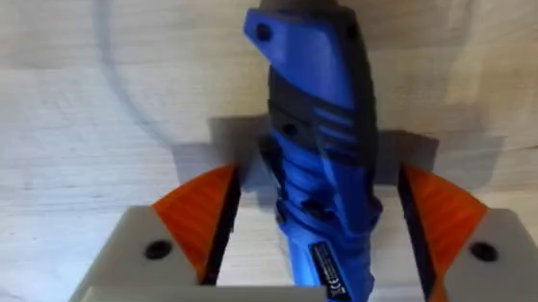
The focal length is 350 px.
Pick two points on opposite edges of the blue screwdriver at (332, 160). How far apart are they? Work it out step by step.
Physical size ≈ 5.1 cm
Edges: (270, 169), (377, 155)
Size in pixels = √((377 - 270)² + (169 - 155)²) = 108 px
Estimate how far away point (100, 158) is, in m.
0.194
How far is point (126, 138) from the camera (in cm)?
18.8
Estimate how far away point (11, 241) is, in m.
0.225
